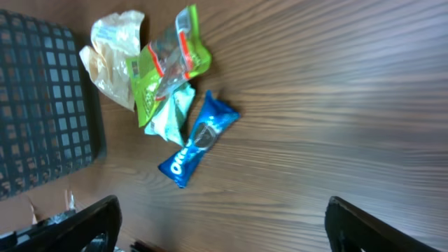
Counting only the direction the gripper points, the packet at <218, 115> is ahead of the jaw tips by 23.0 centimetres.
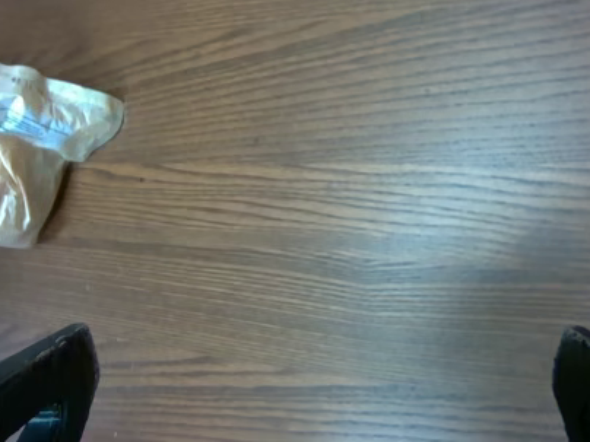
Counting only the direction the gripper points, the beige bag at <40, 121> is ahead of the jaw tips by 33.2 centimetres.
